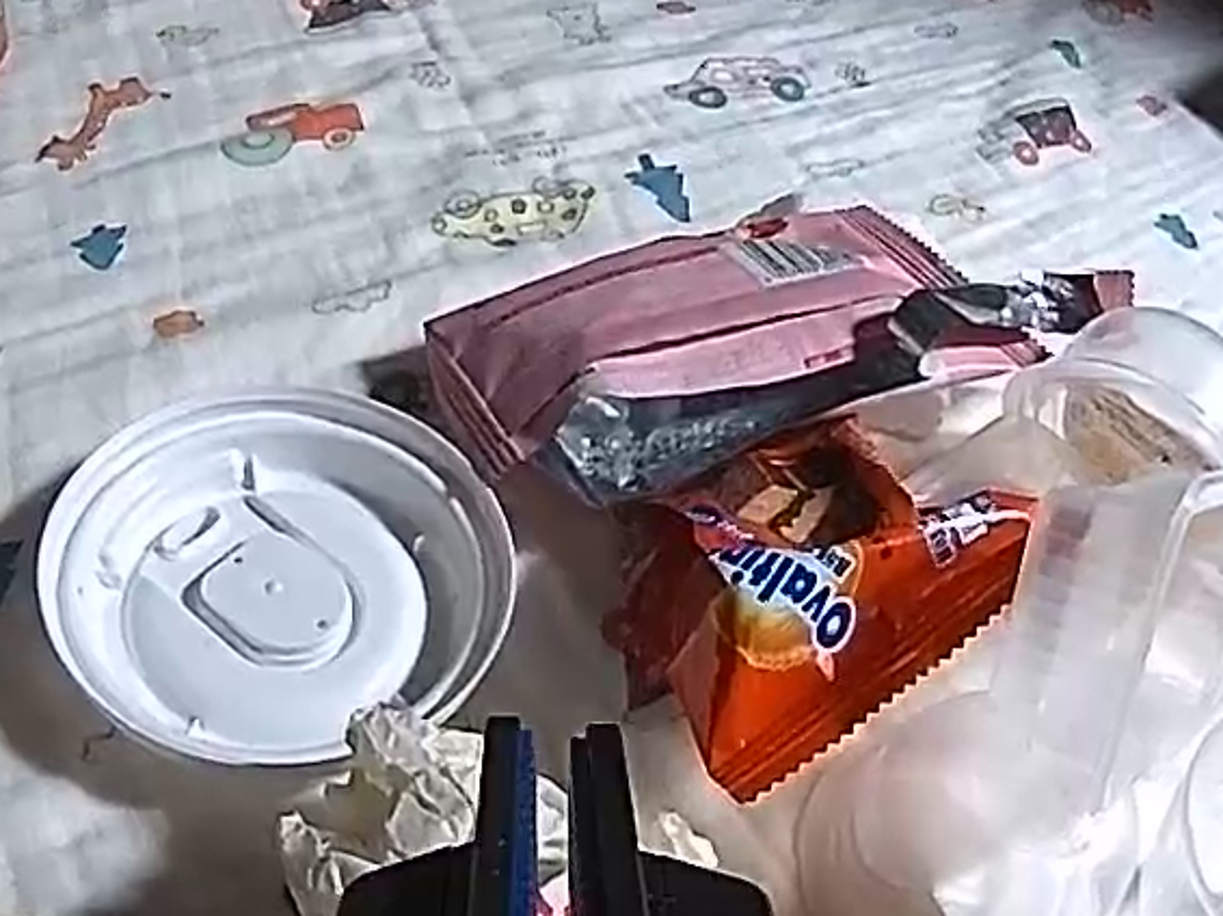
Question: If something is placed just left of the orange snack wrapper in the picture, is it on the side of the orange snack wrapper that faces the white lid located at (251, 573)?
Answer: yes

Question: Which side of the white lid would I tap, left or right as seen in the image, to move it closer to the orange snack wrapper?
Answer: left

